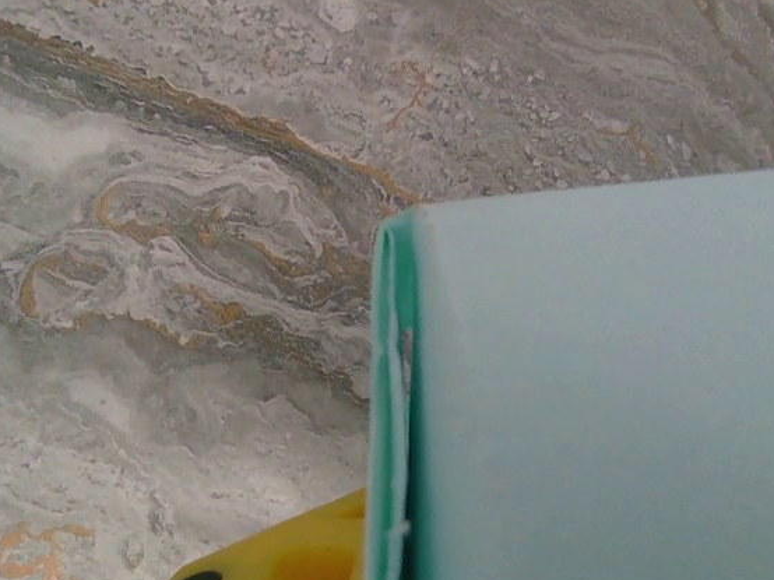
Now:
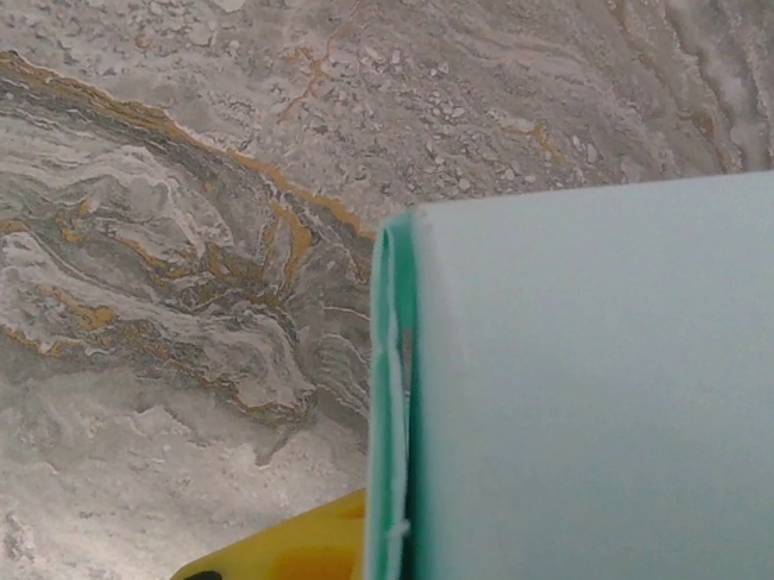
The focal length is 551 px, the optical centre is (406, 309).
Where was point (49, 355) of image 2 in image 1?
[187, 347]
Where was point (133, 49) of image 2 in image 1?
[260, 70]
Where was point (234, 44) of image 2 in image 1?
[347, 61]
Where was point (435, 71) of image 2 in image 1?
[531, 78]
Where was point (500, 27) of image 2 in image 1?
[593, 33]
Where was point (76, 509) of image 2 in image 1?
[209, 490]
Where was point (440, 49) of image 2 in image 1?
[536, 57]
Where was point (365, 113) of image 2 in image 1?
[466, 120]
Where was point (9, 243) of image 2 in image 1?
[154, 246]
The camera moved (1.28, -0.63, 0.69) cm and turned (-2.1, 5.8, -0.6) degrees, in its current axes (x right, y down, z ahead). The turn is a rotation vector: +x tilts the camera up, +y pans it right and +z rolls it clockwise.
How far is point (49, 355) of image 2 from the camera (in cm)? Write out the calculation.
Match in image 1: (187, 347)
Lens distortion: small
Without the rotation = (187, 347) rotated by (2.1, -5.8, 0.6) degrees = (120, 325)
Shift in x = 120 - 49 = 71 px
Pixels from centre = 120 - 406 = -286 px
Depth = (focal length * move right - pixels from centre * move ahead) / shift = (551 * 1.28 - (-286) * 0.69) / 71 = (705.28 - (-197.34)) / 71 = 902.62 / 71 = 12.7 cm
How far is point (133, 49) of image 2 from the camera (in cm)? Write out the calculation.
Match in image 1: (260, 70)
Lens distortion: small
Without the rotation = (260, 70) rotated by (2.1, -5.8, 0.6) degrees = (198, 35)
Shift in x = 198 - 133 = 65 px
Pixels from centre = 198 - 406 = -208 px
Depth = (focal length * move right - pixels from centre * move ahead) / shift = (551 * 1.28 - (-208) * 0.69) / 65 = (705.28 - (-143.52)) / 65 = 848.8 / 65 = 13.1 cm
